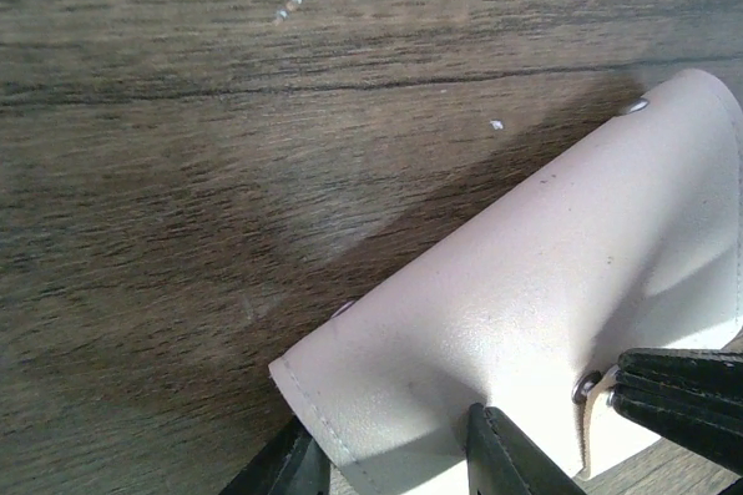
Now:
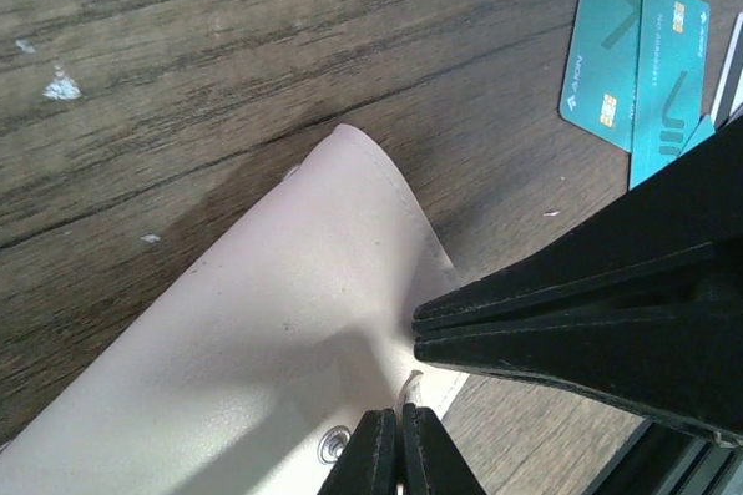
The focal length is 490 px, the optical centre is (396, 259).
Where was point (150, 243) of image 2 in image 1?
[494, 129]
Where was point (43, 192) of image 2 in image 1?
[441, 42]
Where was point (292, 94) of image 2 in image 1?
[645, 26]
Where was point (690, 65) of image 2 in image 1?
out of view
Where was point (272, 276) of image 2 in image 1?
[614, 197]
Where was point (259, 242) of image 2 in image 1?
[614, 159]
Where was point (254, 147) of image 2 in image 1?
[600, 68]
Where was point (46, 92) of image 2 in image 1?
out of view
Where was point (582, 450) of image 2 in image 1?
[699, 478]
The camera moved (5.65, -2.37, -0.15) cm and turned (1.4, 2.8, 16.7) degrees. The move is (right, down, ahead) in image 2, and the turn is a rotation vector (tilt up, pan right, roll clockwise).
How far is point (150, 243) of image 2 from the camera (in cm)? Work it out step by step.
In image 1: (494, 129)
Lens distortion: small
Corrected for the turn = (494, 129) rotated by (-1.4, -2.8, -16.7) degrees = (430, 124)
Shift in x = 430 - 150 = 280 px
Pixels from centre = 430 - 396 = 34 px
Depth = (focal length * move right - pixels from centre * move ahead) / shift = (490 * 5.65 - 34 * (-0.15)) / 280 = (2768.5 - (-5.1)) / 280 = 2773.6 / 280 = 9.9 cm
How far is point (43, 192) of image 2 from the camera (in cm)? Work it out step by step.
In image 1: (441, 42)
Lens distortion: small
Corrected for the turn = (441, 42) rotated by (-1.4, -2.8, -16.7) degrees = (355, 56)
Shift in x = 355 - 43 = 312 px
Pixels from centre = 355 - 396 = -41 px
Depth = (focal length * move right - pixels from centre * move ahead) / shift = (490 * 5.65 - (-41) * (-0.15)) / 312 = (2768.5 - 6.15) / 312 = 2762.35 / 312 = 8.9 cm
